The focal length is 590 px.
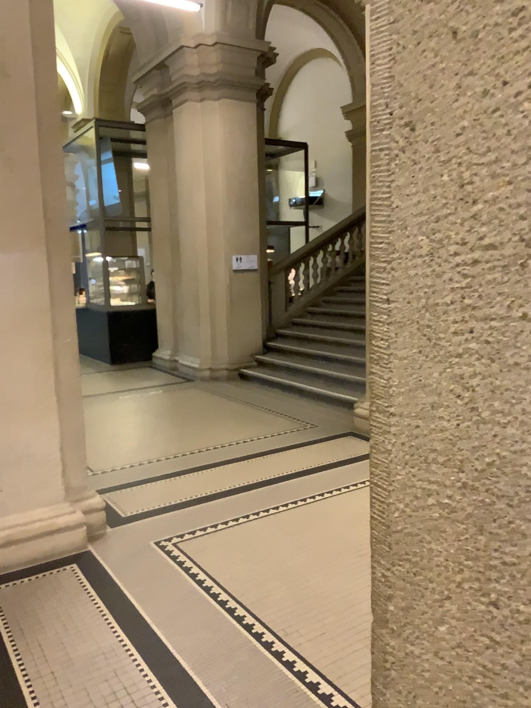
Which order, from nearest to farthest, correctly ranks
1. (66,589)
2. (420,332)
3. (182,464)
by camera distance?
1. (420,332)
2. (66,589)
3. (182,464)

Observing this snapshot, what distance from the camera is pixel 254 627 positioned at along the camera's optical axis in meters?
2.66

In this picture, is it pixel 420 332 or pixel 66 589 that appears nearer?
pixel 420 332

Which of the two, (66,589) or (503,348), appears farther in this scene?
(66,589)

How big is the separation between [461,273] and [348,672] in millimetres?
2421

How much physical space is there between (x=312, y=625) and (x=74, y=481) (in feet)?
5.69

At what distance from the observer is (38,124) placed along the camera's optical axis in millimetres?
3207

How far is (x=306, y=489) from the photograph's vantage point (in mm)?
4297

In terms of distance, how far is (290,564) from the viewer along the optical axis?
3244mm

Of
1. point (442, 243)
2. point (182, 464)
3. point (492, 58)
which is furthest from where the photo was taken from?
point (182, 464)

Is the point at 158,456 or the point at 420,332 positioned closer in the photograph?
the point at 420,332

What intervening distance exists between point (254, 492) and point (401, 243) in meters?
4.07

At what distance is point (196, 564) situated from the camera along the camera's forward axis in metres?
3.26

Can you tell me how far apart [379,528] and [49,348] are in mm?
3284

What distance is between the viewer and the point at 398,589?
0.41 meters

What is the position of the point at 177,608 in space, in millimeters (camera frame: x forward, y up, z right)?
(2840, -1258, -419)

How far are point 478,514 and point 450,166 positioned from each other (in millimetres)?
202

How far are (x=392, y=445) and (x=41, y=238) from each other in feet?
10.6

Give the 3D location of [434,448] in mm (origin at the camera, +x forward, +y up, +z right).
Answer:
(371, -64, 106)

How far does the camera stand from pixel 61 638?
2.63m

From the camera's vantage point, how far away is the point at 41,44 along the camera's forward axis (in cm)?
327

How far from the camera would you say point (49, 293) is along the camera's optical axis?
11.0 feet

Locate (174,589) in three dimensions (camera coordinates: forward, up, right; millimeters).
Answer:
(3012, -1236, -458)
